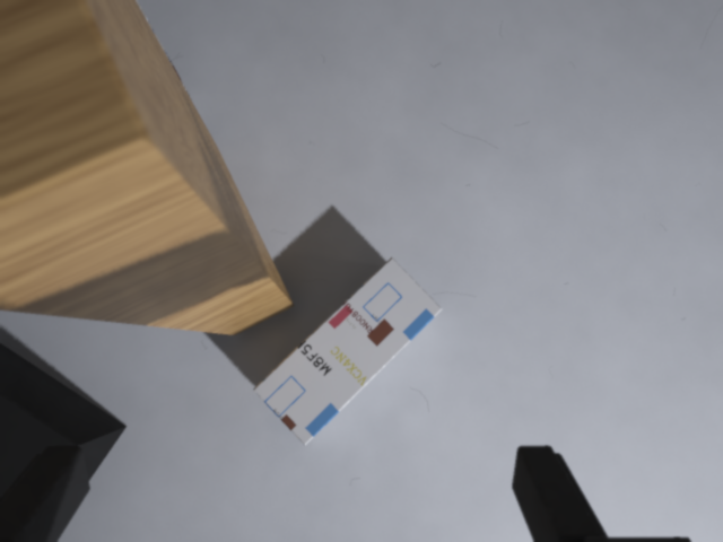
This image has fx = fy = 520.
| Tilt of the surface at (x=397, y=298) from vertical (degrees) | 90 |
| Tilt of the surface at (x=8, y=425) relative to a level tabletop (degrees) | 0 |
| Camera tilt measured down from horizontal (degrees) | 81 |
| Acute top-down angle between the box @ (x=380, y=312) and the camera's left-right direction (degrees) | 44 |
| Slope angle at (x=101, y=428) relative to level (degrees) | 90 |
